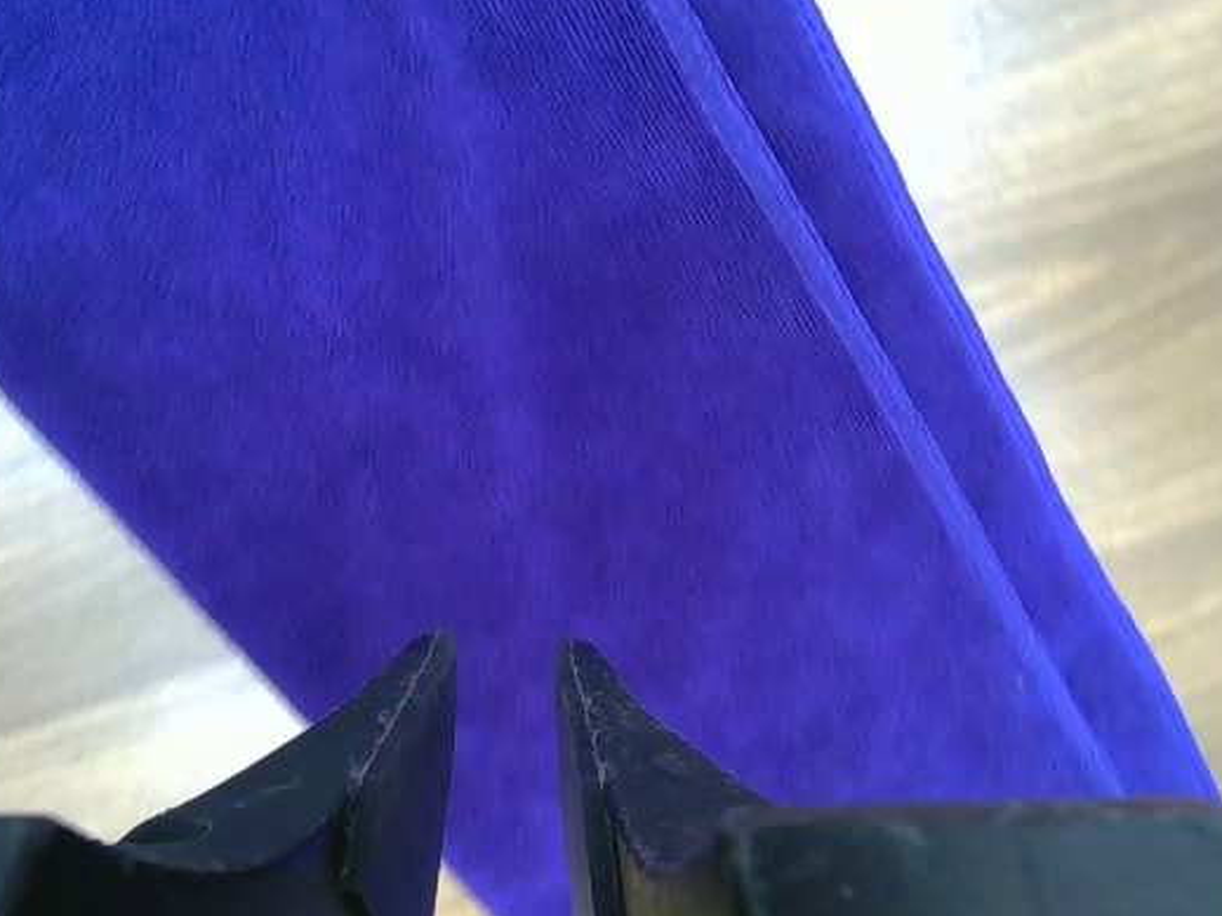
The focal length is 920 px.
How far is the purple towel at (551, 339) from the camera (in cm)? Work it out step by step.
Actual size ≈ 15.7 cm
Endpoints: (235, 636), (841, 68)
Size in the image = sqrt((841 - 235)^2 + (636 - 68)^2) = 831 px
Depth = focal length * actual size / size in the image = 920 * 15.7 / 831 = 17.4 cm
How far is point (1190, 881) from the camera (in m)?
0.033
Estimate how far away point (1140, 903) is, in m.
0.032
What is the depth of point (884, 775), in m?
0.212
